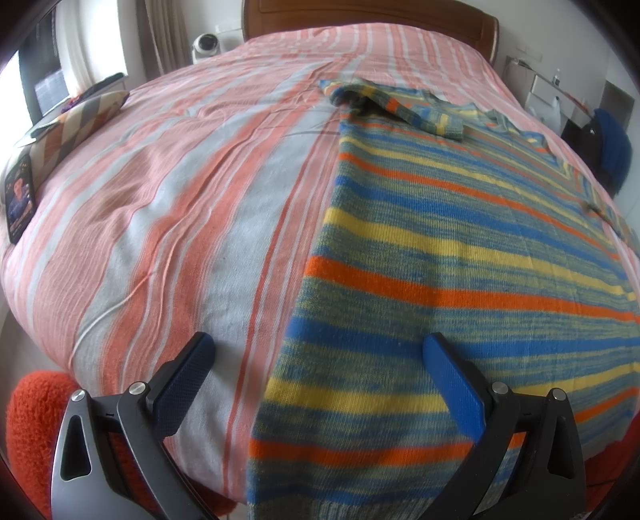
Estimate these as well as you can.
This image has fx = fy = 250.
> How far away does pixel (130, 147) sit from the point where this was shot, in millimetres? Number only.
206
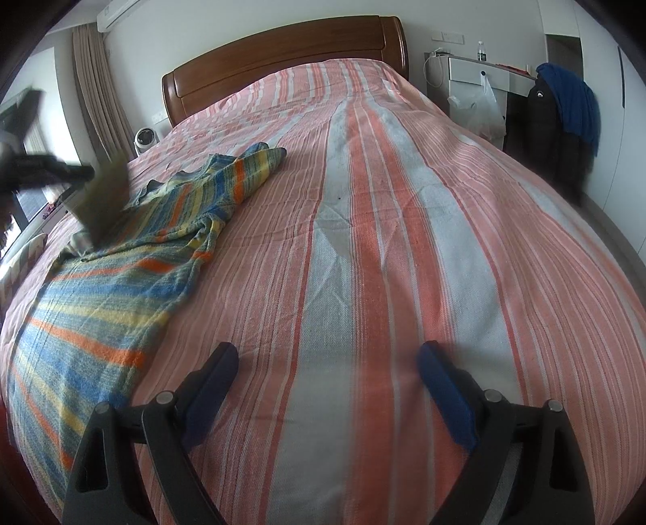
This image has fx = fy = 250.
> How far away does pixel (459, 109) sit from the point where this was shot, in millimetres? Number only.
956
